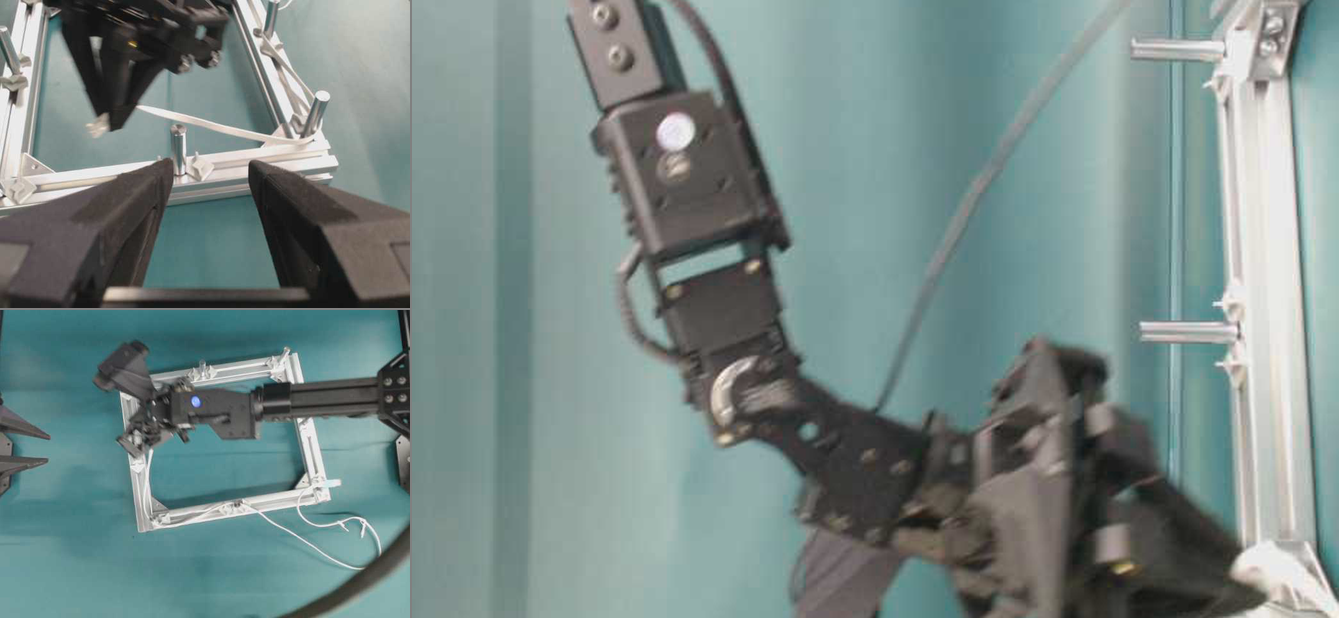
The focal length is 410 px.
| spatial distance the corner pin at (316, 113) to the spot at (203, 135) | 11.8 centimetres |
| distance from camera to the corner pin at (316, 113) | 34.6 centimetres |
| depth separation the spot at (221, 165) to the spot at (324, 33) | 17.5 centimetres |
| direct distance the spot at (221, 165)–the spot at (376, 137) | 17.7 centimetres |
